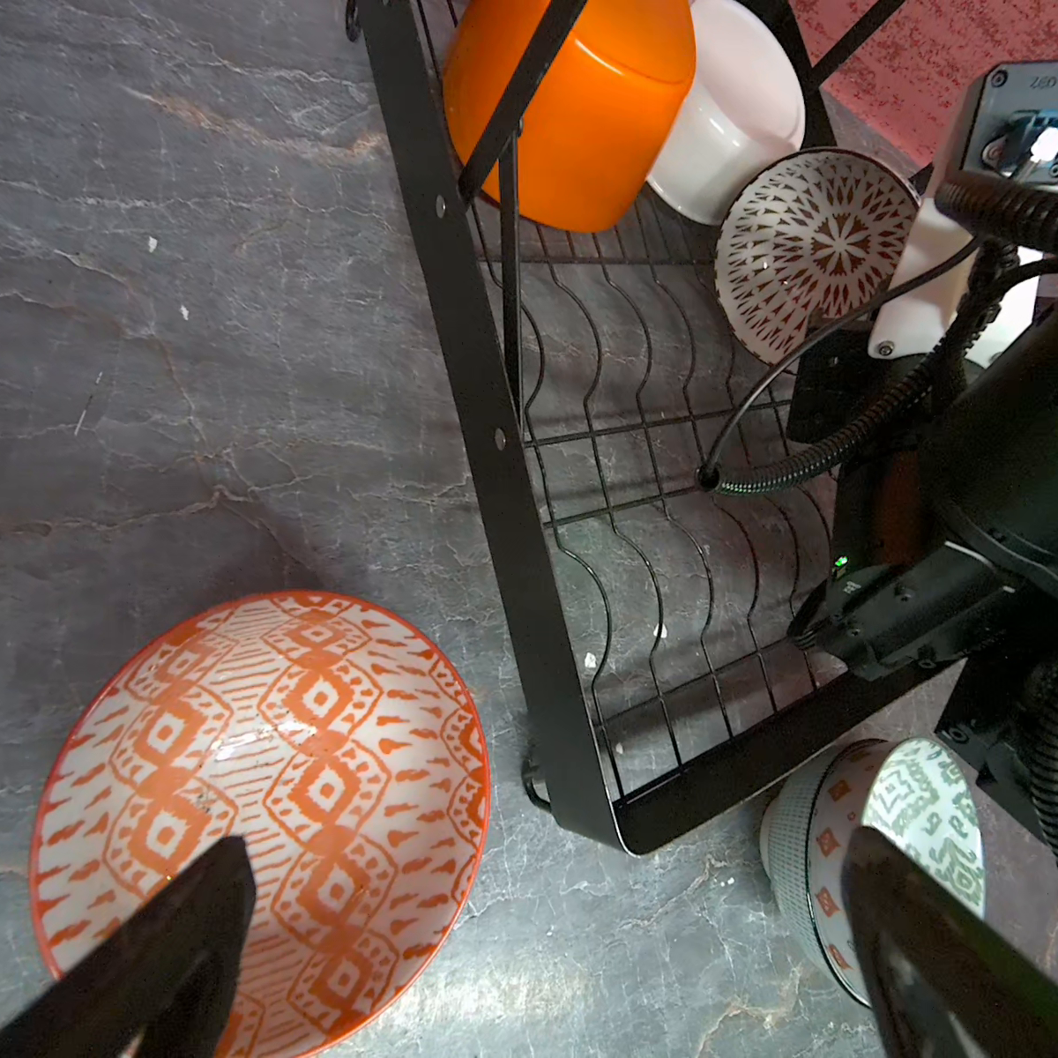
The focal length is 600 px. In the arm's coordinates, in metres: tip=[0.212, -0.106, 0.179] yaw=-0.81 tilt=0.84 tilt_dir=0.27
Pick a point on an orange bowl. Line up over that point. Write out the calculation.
Orange bowl: pixel (569, 111)
Spot straight below the gripper: (359, 769)
Offset right in the image ≈ 0.060 m
Offset up in the image ≈ 0.253 m
Image right, in the arm's axes = (cos(yaw), sin(yaw)) = (cos(-0.81), sin(-0.81)) = (0.689, -0.724)
Image up, in the arm's axes = (-sin(yaw), cos(yaw)) = (0.724, 0.689)
Move = offset right * image right + offset up * image up = 0.060 * (0.689, -0.724) + 0.253 * (0.724, 0.689) = (0.225, 0.131) m
Target = tip + move = (0.212, -0.106) + (0.225, 0.131) = (0.437, 0.025) m
Distance to move = sqrt(0.225^2 + 0.131^2) = 0.260 m
Lined up before moving (within 0.02 m)? 0.260 >= 0.02, so no
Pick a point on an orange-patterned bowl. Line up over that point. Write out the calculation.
Orange-patterned bowl: pixel (275, 787)
Spot straight below the gripper: (359, 769)
Offset right in the image ≈ -0.027 m
Offset up in the image ≈ -0.004 m
Image right, in the arm's axes = (cos(yaw), sin(yaw)) = (cos(-0.81), sin(-0.81)) = (0.689, -0.724)
Image up, in the arm's axes = (-sin(yaw), cos(yaw)) = (0.724, 0.689)
Move = offset right * image right + offset up * image up = -0.027 * (0.689, -0.724) + (-0.004) * (0.724, 0.689) = (-0.021, 0.017) m
Target = tip + move = (0.212, -0.106) + (-0.021, 0.017) = (0.191, -0.089) m
Distance to move = sqrt((-0.021)^2 + 0.017^2) = 0.027 m
Lined up before moving (within 0.02 m)? 0.027 >= 0.02, so no
